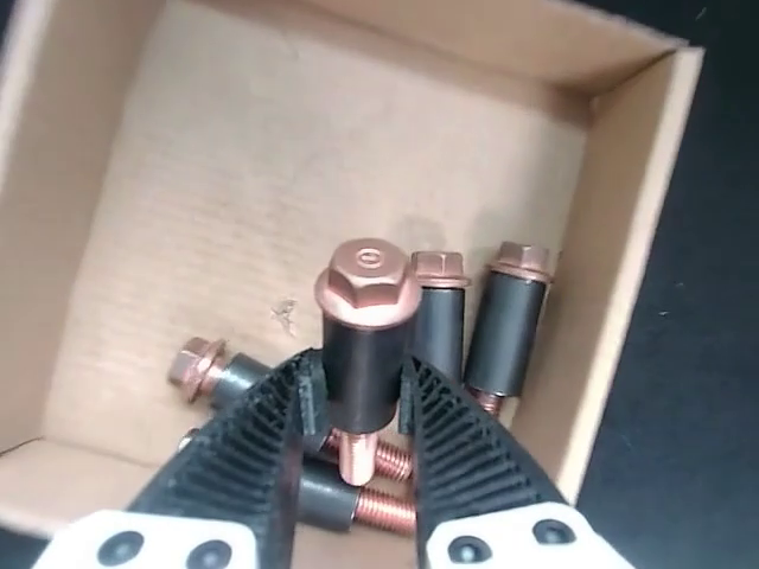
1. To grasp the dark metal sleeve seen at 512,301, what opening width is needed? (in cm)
1.7
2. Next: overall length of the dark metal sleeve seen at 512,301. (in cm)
3.4
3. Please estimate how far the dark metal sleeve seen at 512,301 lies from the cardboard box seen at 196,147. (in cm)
10.6
